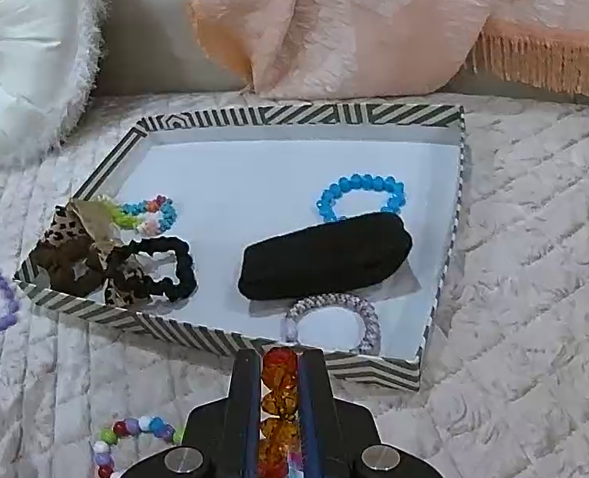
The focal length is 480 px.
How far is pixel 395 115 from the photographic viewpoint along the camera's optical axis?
384 mm

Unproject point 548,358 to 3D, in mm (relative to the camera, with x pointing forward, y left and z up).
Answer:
(237, -143, -66)

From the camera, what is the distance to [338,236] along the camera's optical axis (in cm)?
29.8

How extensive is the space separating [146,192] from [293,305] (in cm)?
22.1

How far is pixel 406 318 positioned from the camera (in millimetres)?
280

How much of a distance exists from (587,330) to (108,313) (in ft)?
1.00

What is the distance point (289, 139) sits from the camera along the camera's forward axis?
0.44m

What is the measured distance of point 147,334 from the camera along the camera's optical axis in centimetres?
31.8

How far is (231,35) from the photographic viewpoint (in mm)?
493

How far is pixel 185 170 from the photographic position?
0.45 meters

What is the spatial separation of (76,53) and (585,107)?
1.861ft

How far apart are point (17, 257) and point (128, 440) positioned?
27.9 centimetres

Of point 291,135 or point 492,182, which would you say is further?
point 291,135

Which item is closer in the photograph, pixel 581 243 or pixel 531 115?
pixel 581 243

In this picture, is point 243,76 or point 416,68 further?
point 243,76

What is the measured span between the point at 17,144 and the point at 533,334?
2.041 feet

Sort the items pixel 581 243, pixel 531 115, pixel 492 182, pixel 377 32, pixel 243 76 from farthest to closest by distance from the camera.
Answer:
pixel 243 76 > pixel 377 32 > pixel 531 115 > pixel 492 182 > pixel 581 243

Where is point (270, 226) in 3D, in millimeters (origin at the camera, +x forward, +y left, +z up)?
(367, 18, 9)

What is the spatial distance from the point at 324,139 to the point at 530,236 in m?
0.20

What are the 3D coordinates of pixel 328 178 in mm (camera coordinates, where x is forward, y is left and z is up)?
(390, -28, 49)

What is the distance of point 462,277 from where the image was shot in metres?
0.29

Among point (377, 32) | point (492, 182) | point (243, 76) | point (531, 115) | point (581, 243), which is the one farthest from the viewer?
point (243, 76)

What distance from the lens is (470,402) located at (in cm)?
23.4
